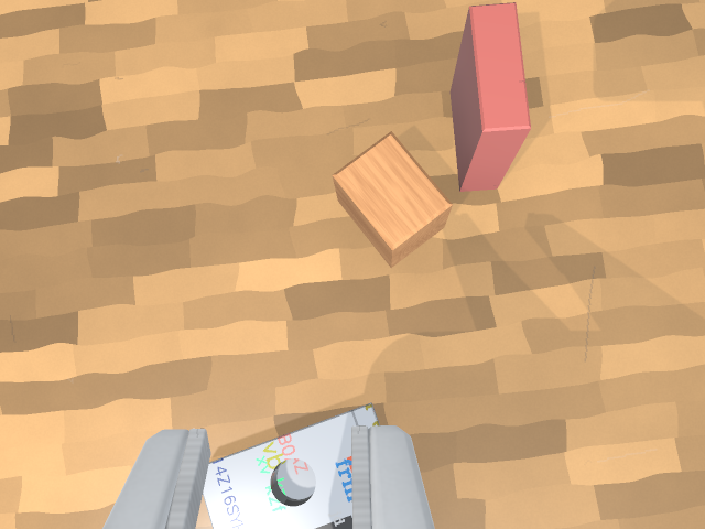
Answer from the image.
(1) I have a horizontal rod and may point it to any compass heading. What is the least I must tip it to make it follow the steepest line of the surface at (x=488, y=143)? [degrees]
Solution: approximately 90°
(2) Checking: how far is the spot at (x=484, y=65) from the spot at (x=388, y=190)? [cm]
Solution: approximately 5.5 centimeters
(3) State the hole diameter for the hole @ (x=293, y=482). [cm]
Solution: approximately 1.7 centimeters
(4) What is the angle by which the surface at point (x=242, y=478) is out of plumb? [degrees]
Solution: approximately 90°
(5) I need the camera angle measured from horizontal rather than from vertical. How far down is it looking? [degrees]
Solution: approximately 79°
